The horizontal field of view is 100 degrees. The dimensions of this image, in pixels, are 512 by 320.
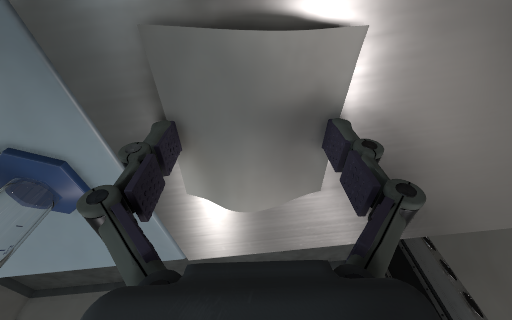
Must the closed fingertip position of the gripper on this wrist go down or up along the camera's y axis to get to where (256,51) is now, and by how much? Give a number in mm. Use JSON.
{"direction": "up", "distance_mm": 33}

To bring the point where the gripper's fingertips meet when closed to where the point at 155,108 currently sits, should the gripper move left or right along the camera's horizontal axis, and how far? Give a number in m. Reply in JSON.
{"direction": "left", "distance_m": 0.059}

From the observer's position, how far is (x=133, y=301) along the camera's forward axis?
0.045m

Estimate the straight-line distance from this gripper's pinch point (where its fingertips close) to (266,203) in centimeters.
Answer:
5.3

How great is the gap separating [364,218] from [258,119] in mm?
161

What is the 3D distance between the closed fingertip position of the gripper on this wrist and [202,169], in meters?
0.045

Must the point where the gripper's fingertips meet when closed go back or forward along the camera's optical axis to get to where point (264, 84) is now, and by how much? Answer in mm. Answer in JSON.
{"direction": "back", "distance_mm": 37}

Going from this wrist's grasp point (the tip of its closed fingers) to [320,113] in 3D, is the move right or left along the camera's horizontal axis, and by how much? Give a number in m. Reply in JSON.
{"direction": "right", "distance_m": 0.042}

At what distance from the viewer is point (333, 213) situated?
20.2 cm

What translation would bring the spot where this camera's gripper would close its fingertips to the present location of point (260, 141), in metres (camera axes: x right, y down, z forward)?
(0.005, 0.004, -0.016)

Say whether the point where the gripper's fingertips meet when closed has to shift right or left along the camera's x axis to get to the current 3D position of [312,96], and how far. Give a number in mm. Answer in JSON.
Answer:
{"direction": "right", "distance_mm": 34}

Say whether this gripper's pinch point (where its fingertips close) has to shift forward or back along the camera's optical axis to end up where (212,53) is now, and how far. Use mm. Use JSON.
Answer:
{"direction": "back", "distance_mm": 41}

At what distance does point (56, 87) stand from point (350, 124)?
17.1 cm

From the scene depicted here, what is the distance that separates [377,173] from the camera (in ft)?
0.322

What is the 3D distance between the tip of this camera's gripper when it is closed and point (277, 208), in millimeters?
83

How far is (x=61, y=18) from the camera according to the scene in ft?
0.329

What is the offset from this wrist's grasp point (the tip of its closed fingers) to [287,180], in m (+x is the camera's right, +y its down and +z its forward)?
(0.025, 0.029, 0.016)

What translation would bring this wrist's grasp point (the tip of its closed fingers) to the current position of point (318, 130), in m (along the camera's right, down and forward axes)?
(0.044, -0.005, 0.002)

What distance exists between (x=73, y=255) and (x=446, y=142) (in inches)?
14.31

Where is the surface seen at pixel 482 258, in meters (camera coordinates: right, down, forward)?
(1.241, 0.540, 1.174)
